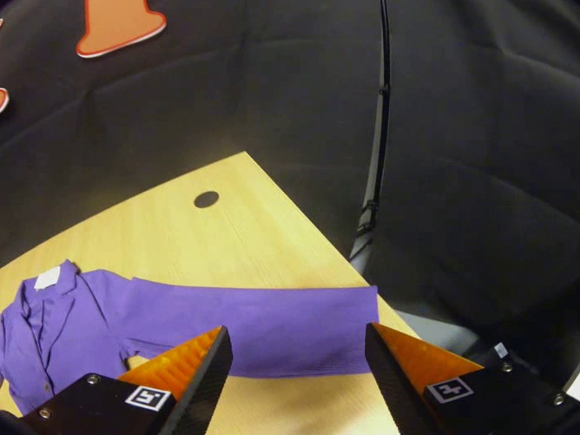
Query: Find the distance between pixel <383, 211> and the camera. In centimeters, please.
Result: Pixel <383, 211> sits about 87.1 cm away.
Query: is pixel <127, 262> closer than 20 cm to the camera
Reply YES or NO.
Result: NO
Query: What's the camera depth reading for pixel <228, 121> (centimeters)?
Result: The depth is 54.9 cm.
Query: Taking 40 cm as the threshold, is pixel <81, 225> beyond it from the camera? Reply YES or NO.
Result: YES
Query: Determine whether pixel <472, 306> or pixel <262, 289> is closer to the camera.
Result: I'd say pixel <262, 289>.
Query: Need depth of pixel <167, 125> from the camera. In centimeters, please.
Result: I'd estimate 48.4 cm.
